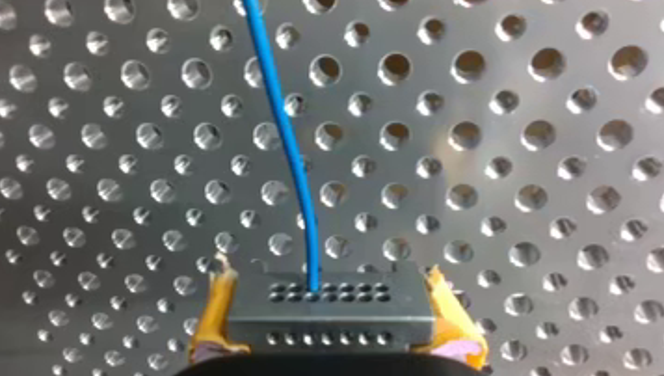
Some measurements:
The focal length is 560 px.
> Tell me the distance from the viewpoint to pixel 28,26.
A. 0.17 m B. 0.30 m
A. 0.17 m
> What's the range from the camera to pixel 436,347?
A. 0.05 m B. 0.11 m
B. 0.11 m
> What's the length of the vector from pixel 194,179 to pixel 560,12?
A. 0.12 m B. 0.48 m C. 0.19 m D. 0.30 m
A. 0.12 m
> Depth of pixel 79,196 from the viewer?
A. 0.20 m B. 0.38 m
A. 0.20 m
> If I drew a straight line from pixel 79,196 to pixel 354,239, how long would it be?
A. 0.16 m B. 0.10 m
B. 0.10 m
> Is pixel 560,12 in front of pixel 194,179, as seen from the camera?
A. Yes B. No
A. Yes
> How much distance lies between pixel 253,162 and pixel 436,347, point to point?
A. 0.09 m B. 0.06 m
A. 0.09 m
